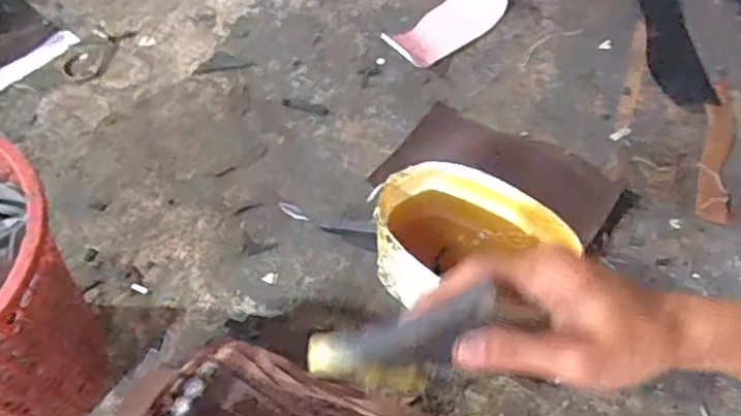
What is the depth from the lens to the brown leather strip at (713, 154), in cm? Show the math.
Edge pixels: (722, 85), (711, 222)
True span parallel to the image plane: about 18.2 cm
Apparent span = sqrt((722 - 711)^2 + (222 - 85)^2) = 137 px
Focal length: about 620 px
Depth = focal length * true span / apparent span = 620 * 18.2 / 137 = 82.4 cm
